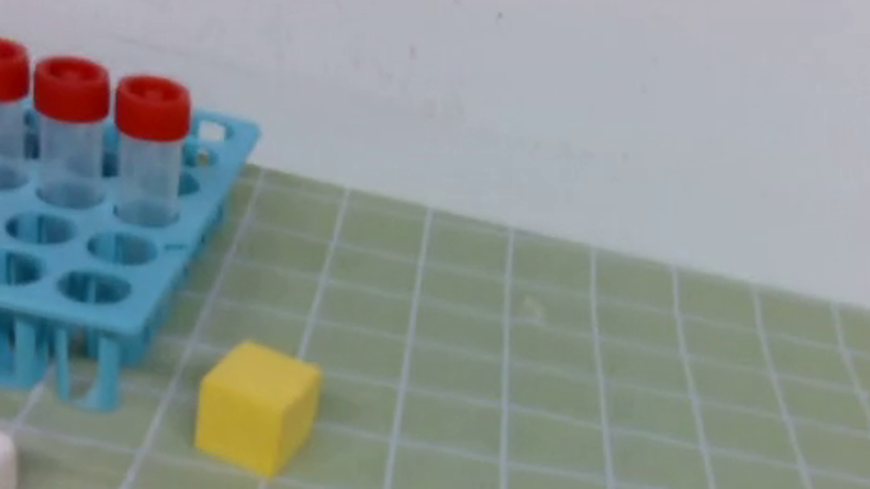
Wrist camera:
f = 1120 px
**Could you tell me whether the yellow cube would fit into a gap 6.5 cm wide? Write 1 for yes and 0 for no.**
1

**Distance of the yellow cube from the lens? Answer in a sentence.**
That's 45.1 cm.

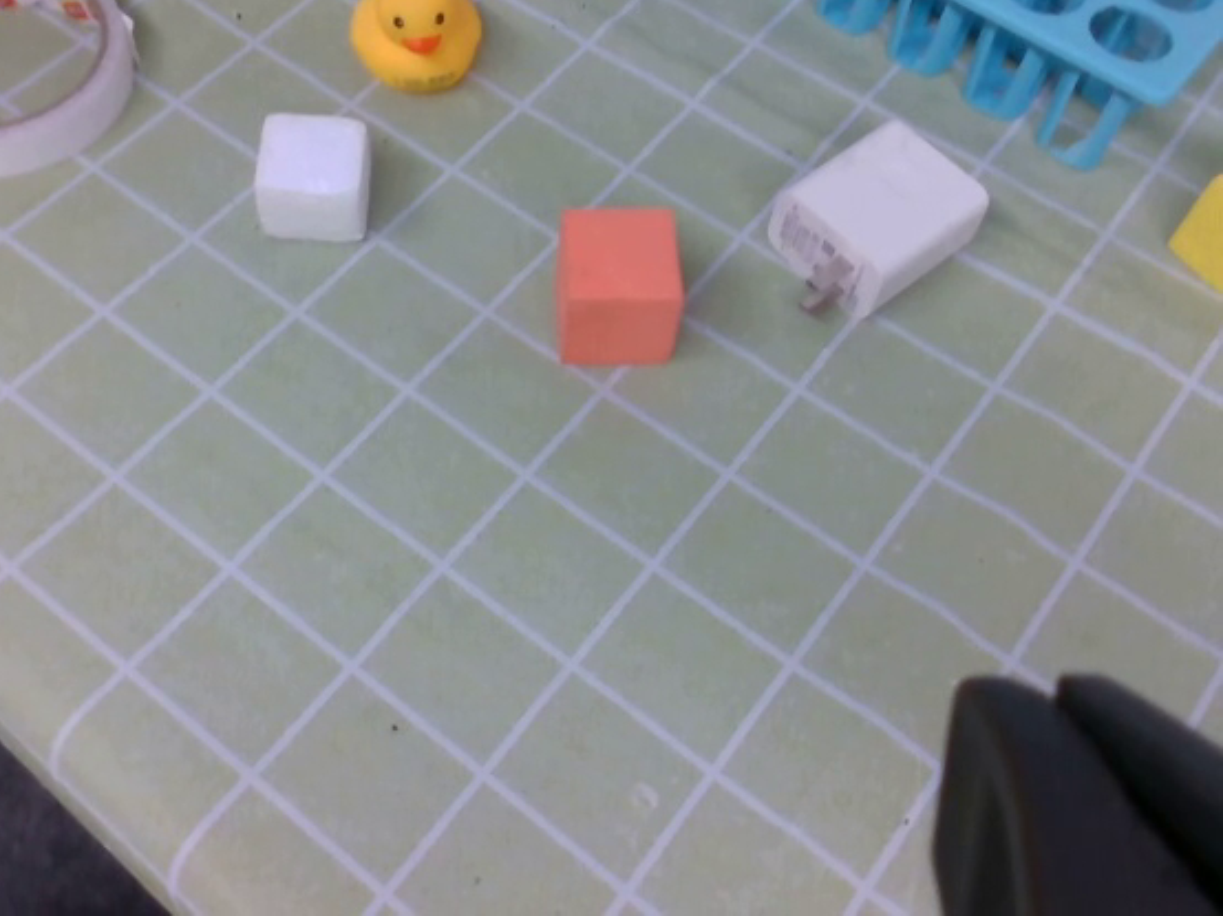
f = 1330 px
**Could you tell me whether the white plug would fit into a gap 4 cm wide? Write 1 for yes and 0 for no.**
0

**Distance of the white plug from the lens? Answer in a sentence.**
That's 44.8 cm.

